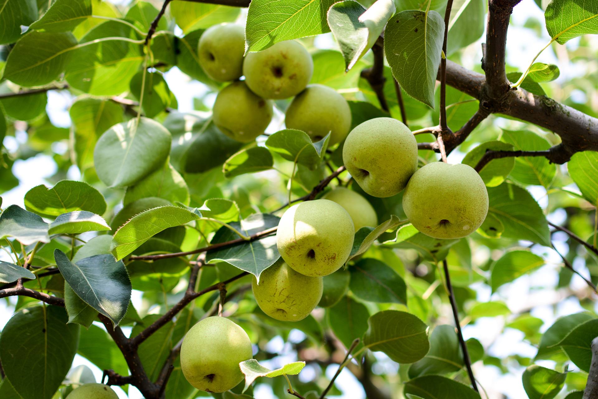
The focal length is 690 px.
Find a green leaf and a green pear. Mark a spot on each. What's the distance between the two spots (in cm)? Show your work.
Green leaf: at (415, 52), depth ≈ 60.0 cm
Green pear: at (446, 200), depth ≈ 59.8 cm
Difference in the image plane ≈ 13.1 cm
Depth difference = 60.0 - 59.8 = 0.2 cm
Total distance = √(difference in the image plane² + depth difference²) = √(13.1² + 0.2²) = 13.1 cm
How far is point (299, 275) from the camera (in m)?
0.661
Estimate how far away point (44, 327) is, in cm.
73.4
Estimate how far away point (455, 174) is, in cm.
60.2
